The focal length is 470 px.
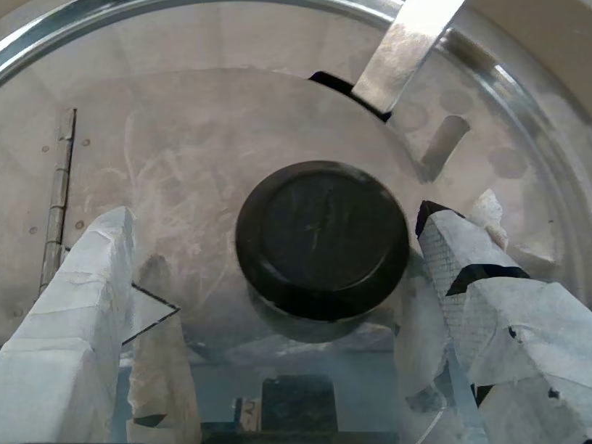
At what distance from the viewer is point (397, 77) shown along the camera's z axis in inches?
6.57

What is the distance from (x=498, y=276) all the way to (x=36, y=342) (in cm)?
9.4

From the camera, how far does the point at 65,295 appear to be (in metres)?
0.09

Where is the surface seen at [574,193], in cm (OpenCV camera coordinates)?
(8.5, -0.9, 15.3)

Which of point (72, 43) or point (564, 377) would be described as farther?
point (72, 43)

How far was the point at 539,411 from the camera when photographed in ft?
0.26

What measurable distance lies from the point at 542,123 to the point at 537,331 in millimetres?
97

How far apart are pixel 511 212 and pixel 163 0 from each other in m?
0.15

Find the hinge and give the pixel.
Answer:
(59, 180)

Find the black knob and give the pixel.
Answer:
(321,238)

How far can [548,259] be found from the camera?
151 millimetres

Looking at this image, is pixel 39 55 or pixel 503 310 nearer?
pixel 503 310

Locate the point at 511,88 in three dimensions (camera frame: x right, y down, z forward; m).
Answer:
(0.071, -0.044, 0.166)

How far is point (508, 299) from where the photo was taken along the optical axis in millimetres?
96

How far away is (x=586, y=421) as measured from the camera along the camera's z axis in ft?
0.23

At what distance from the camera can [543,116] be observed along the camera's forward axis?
161 millimetres

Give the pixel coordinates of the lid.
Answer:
(181, 143)

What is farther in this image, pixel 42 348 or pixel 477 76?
pixel 477 76

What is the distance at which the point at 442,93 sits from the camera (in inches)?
6.78
